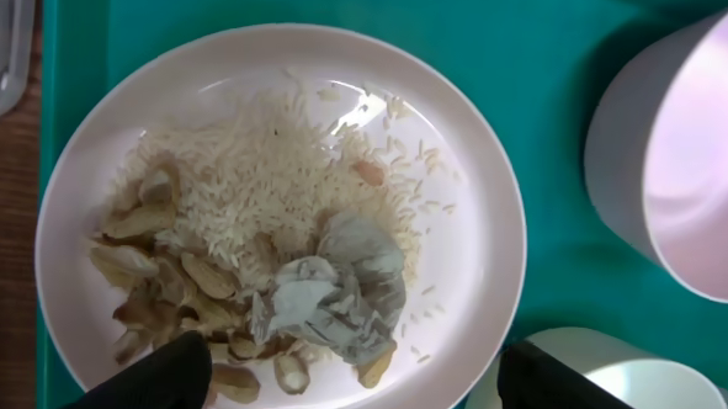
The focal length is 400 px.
<question>How distant is the plate at (x=455, y=136) from the scraps at (x=163, y=279) (inches)? Return JSON.</question>
<answer>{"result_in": 5.0}</answer>
<question>I'm trying to tell which is farther from the camera, the scraps at (x=163, y=279) or the crumpled silver-grey wrapper at (x=335, y=295). Return JSON.</question>
<answer>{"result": "scraps"}</answer>
<question>From the camera, how far is the spot at (x=48, y=243) (inches)? Return JSON.</question>
<answer>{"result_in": 5.4}</answer>
<question>What's the distance to the plate at (x=455, y=136) from the camera position (inches)? Return JSON.</question>
<answer>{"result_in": 6.4}</answer>
<question>From the camera's point of view, is the spot at (x=354, y=133) or the spot at (x=649, y=392) farther away? Return JSON.</question>
<answer>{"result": "spot at (x=649, y=392)"}</answer>
<question>Depth of the spot at (x=582, y=85) from the viewer (inches)? Return JSON.</question>
<answer>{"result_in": 7.1}</answer>
<question>How far into the scene is the spot at (x=311, y=253), counting from the camera (inches)? Return JSON.</question>
<answer>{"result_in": 6.2}</answer>
